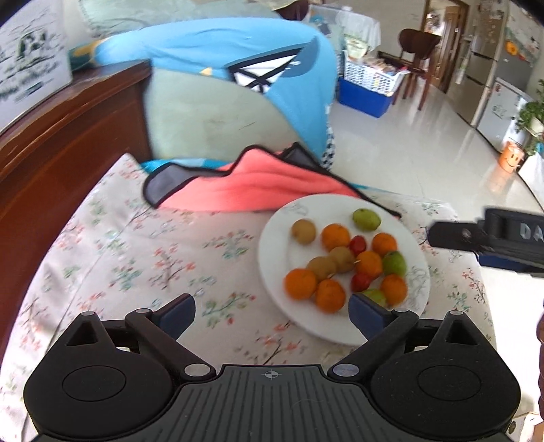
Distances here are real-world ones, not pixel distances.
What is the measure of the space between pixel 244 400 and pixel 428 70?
2.534 m

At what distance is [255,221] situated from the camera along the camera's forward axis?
31.9cm

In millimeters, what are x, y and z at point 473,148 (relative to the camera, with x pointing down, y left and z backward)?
(-723, -1667, -1536)

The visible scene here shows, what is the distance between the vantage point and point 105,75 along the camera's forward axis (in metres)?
0.238

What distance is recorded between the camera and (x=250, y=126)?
0.366 meters

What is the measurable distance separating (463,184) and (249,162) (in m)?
1.340

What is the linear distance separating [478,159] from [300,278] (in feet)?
6.696

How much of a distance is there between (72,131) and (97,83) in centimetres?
6.7

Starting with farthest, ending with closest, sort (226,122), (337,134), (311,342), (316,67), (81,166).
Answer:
(337,134) → (226,122) → (316,67) → (81,166) → (311,342)

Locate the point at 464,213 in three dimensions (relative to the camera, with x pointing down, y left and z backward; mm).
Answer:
(-102, -877, -921)

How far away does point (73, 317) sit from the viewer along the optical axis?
7.95 inches

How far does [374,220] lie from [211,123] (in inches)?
11.29

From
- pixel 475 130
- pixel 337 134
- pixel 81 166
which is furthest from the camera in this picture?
pixel 475 130

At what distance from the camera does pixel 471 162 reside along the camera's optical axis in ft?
4.351

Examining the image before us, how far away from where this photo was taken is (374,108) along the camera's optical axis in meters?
1.452

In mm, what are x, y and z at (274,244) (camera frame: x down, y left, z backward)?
(9, -2, -277)

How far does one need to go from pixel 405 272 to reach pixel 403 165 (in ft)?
3.475

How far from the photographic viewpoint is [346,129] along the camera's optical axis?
50.61 inches

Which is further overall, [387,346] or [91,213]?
[91,213]

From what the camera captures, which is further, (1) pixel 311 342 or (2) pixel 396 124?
(2) pixel 396 124

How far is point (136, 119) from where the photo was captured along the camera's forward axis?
0.349 meters

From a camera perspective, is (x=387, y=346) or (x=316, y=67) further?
(x=316, y=67)

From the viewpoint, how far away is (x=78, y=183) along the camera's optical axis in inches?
10.05
